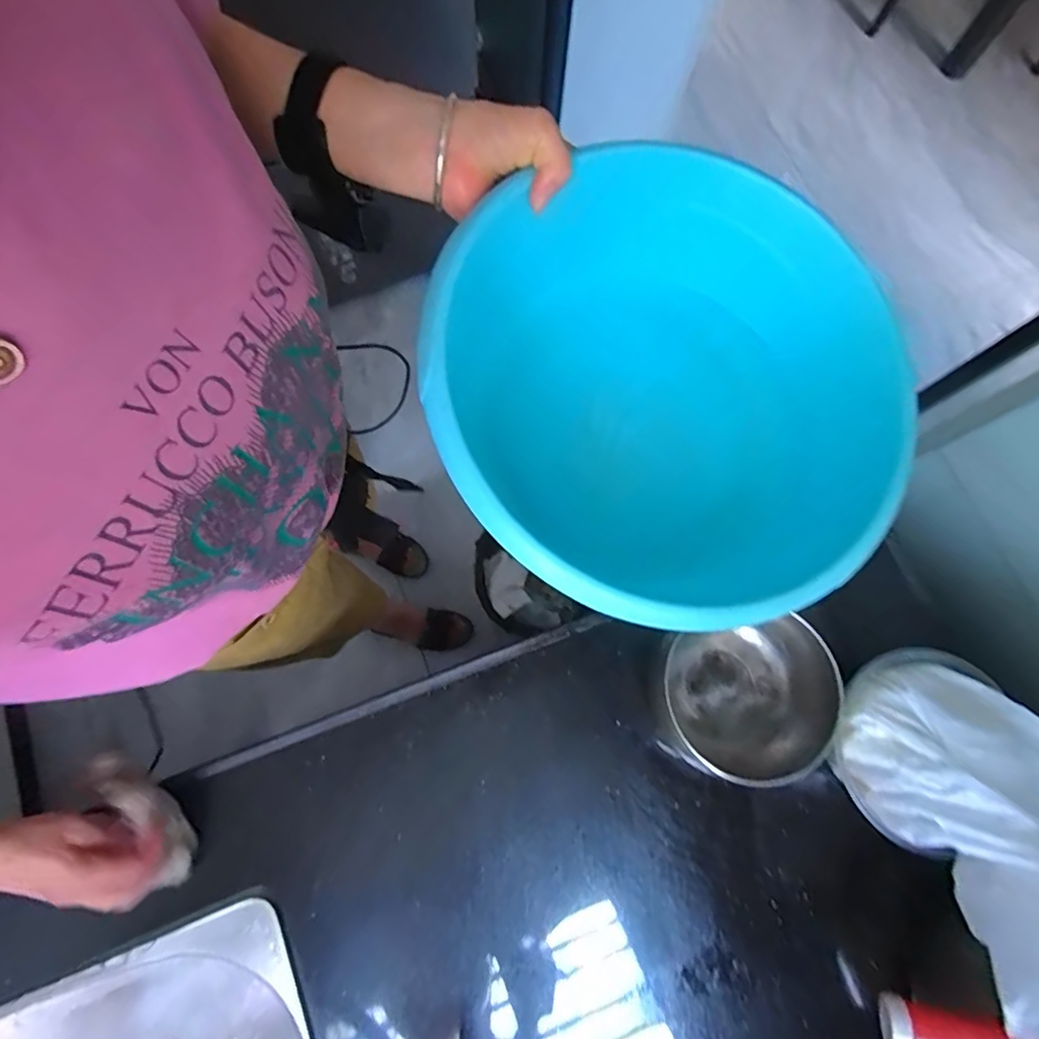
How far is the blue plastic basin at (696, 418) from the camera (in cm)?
38.9
